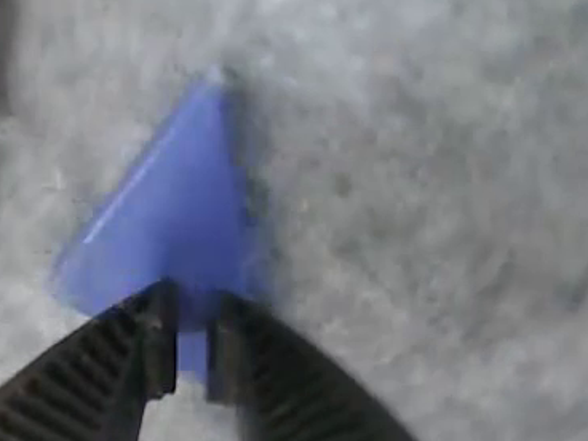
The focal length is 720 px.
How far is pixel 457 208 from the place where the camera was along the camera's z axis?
12.1 cm

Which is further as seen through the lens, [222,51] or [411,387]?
[411,387]

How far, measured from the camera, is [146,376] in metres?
0.110

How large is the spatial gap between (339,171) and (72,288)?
49 mm

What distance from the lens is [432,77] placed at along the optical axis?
110 millimetres

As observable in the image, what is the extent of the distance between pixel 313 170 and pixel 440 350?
0.141ft

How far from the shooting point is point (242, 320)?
115mm

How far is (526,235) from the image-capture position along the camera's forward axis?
0.409 ft

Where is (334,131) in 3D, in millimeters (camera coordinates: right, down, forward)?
(6, -14, 113)

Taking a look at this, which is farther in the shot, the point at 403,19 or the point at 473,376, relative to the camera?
the point at 473,376

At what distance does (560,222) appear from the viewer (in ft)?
0.407

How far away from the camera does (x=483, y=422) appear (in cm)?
14.4

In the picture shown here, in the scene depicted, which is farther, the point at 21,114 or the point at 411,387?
the point at 411,387

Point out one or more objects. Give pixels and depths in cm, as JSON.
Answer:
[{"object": "violet-blue triangle", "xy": [173, 200], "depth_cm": 11.5}]

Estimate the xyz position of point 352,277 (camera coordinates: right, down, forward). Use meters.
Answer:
(0.010, 0.010, 0.126)

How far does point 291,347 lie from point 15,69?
5.8 centimetres

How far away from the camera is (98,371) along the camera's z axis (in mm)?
99

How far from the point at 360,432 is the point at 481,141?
4.9 centimetres
